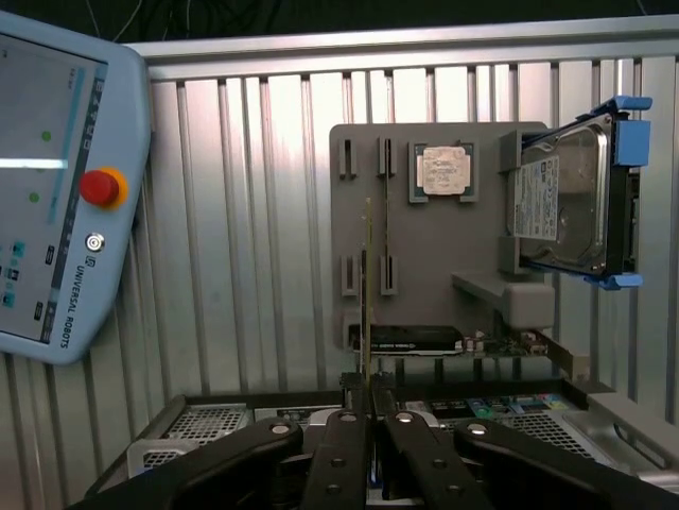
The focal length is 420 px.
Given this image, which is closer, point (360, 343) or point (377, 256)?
point (360, 343)

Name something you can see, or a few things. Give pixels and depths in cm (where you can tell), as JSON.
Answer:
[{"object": "square silver processor chip", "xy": [444, 170], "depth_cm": 38.4}, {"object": "red button", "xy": [101, 188], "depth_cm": 34.9}, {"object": "hard drive", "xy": [573, 196], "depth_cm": 28.5}, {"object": "slatted metal desk", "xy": [264, 213], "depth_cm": 40.8}, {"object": "ram", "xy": [367, 287]}, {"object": "grey holder", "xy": [423, 287], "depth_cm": 40.7}]

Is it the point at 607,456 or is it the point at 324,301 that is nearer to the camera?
the point at 607,456

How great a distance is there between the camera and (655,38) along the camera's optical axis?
0.40 m

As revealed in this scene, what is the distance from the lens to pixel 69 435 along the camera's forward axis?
431 mm

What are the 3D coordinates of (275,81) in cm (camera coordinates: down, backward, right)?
(-17.1, -39.8, -6.0)

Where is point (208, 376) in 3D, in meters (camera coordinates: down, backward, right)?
(0.118, -0.423, -0.132)

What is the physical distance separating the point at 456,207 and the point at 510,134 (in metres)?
0.08

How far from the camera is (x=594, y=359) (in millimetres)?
423

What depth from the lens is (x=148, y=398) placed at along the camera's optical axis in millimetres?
426

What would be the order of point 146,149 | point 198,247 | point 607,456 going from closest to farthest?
point 607,456 < point 146,149 < point 198,247

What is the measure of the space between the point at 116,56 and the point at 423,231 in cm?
31.6

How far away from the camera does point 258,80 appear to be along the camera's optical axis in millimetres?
398

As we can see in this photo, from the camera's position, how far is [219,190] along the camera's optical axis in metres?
0.41

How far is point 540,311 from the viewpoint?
272mm

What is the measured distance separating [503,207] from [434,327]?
0.440 feet

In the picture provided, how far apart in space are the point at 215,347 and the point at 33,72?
297 millimetres

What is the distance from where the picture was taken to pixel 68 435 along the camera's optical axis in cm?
43.1
